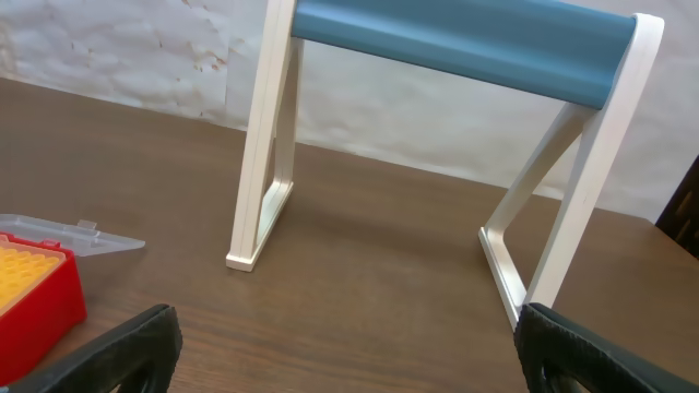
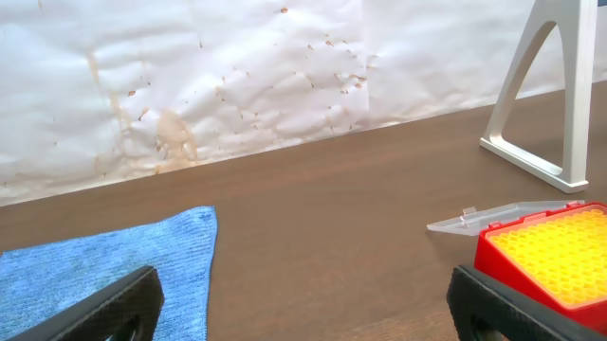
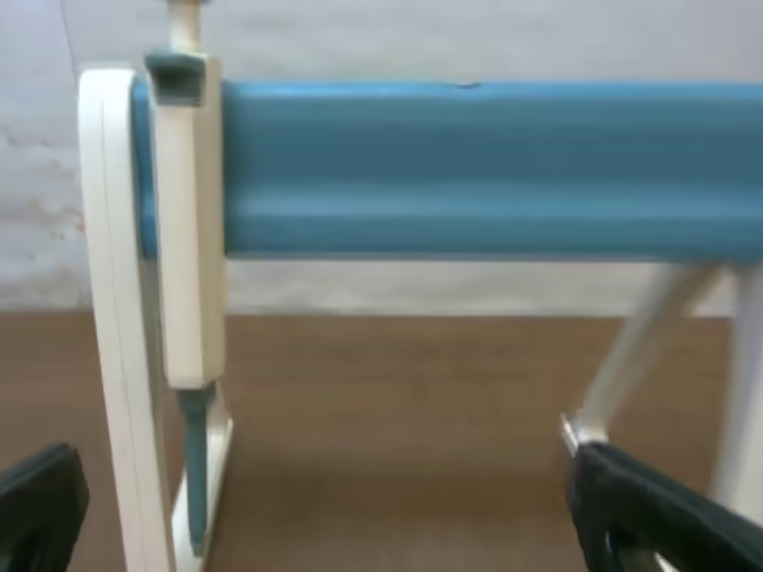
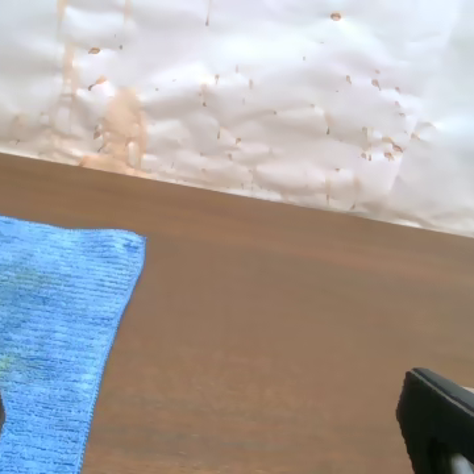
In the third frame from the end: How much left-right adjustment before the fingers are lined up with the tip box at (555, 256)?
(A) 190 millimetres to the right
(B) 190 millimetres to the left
A

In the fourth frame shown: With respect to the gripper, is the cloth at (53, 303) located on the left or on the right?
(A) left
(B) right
A

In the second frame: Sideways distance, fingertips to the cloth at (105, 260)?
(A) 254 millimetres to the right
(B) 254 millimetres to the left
B

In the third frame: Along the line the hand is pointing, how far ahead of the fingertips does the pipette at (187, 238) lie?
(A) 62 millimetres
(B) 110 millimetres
B

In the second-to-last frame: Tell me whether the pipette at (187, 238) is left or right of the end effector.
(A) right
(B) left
B

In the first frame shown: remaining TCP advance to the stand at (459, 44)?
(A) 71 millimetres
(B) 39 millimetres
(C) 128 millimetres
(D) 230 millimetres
D

